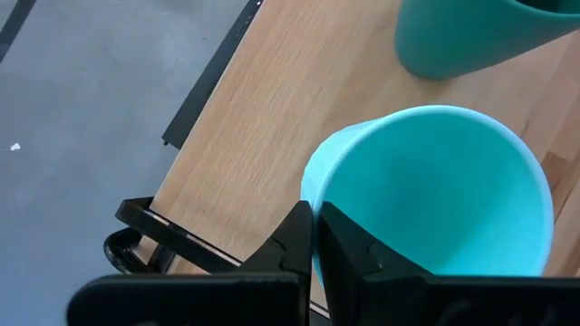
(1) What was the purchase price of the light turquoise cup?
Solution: The photograph cannot show this.
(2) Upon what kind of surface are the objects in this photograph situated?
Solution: The objects are above a light brown wooden surface.
(3) The surface at (x=358, y=92) is how far from the camera? No need to be exact.
Solution: Around 8 inches.
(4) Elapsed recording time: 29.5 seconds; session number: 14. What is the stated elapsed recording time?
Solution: 29.5 seconds.
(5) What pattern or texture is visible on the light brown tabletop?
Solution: The tabletop displays a fine, streaked wood grain.
